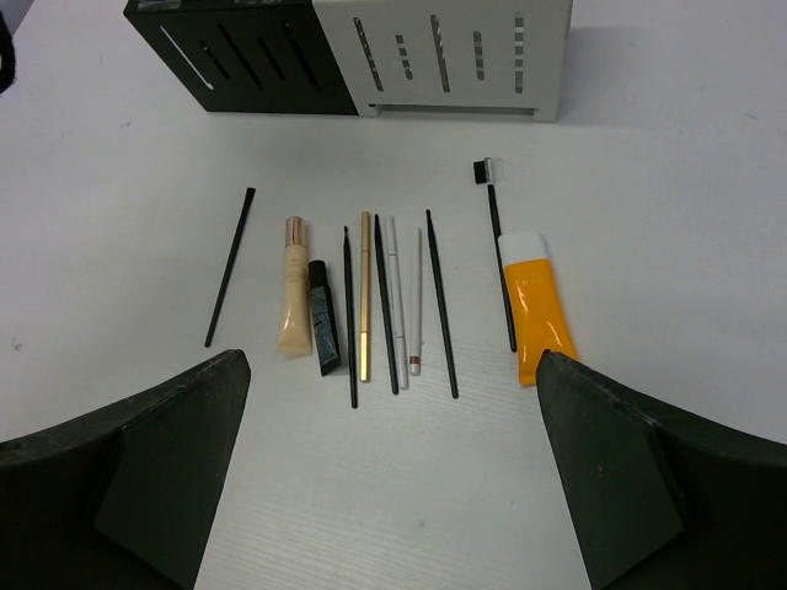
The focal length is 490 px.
Turn this picture upside down. Is the beige tube at pixel (293, 289) then on the right or left of the orange tube at pixel (535, 307)? Right.
On which side of the beige tube at pixel (293, 289), left or right as the camera sees it, should a brace go so it doesn't tip when the gripper pushes it sideways? Left.
Moving sideways at a steady speed, the orange tube at pixel (535, 307) would exit the picture slowest by heading which way, left or right? Left.
